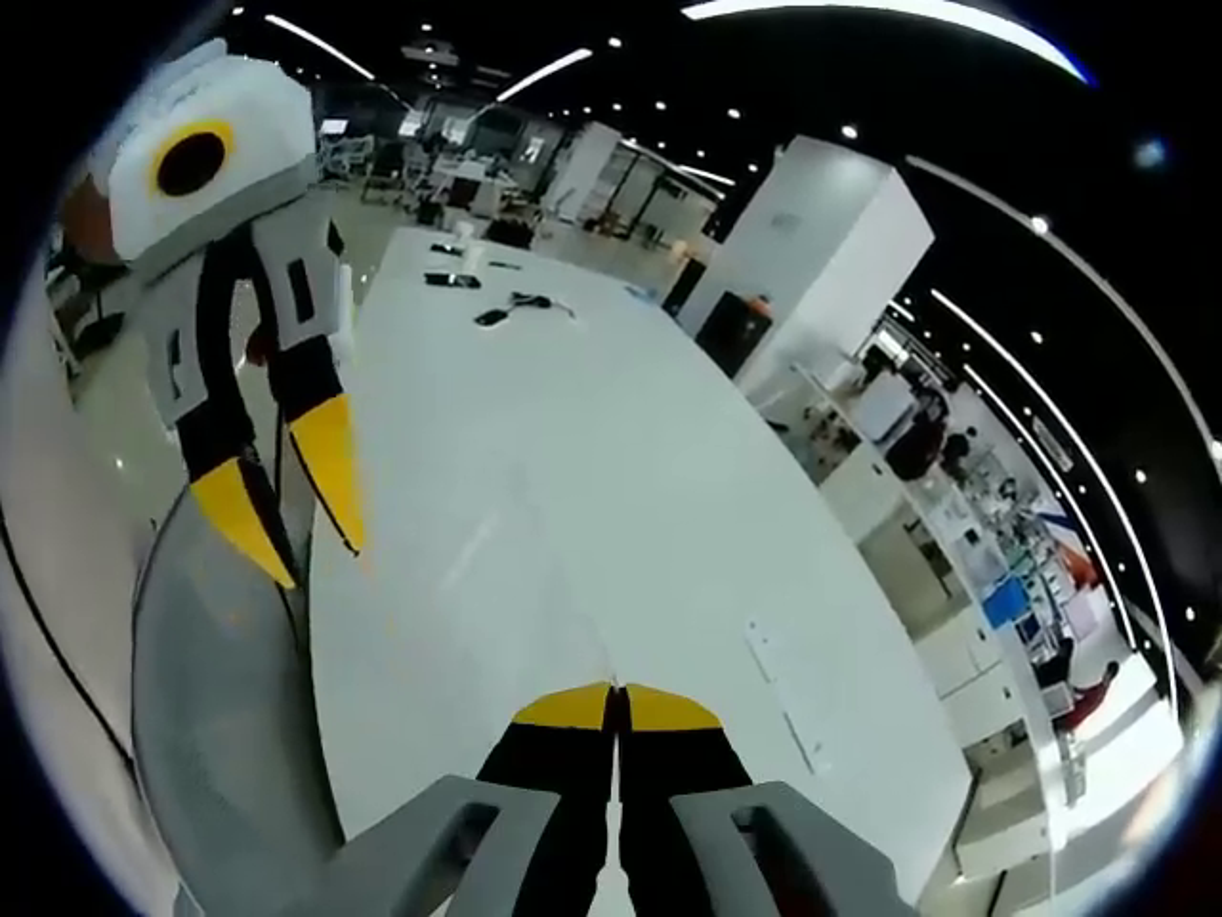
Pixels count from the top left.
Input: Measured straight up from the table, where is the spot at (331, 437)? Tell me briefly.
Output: It's 31.9 cm up.
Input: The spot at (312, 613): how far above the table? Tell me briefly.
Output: It's 0.0 cm up.
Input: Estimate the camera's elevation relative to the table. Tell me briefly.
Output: It's 40.9 cm up.
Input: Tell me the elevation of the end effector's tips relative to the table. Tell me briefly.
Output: I'd estimate 29.9 cm.
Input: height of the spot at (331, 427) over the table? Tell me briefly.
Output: Its height is 32.1 cm.
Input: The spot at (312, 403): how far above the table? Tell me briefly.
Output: It's 32.5 cm up.
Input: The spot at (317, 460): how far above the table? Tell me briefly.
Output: Its height is 31.5 cm.
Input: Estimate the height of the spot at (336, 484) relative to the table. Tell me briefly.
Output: It's 31.0 cm up.
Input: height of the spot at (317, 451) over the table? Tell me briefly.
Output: Its height is 31.7 cm.
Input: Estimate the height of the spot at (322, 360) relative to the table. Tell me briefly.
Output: It's 33.5 cm up.
